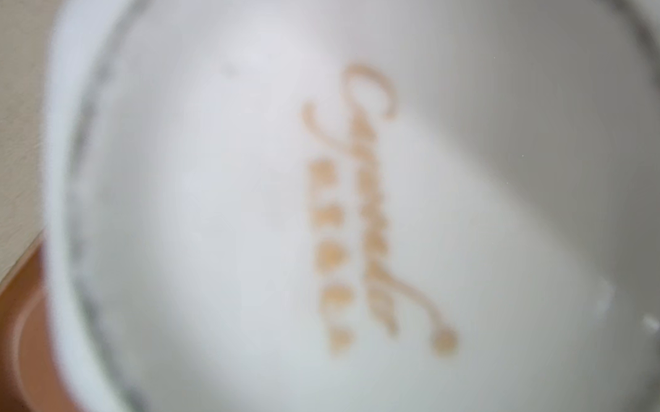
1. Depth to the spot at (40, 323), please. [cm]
Around 19.7 cm.
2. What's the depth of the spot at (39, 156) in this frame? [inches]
Around 7.8 in.
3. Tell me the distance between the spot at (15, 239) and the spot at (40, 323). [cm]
Around 3.6 cm.
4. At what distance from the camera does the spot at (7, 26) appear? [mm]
Around 200 mm.
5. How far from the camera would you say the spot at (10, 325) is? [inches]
Around 7.8 in.
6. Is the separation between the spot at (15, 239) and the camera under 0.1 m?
No.
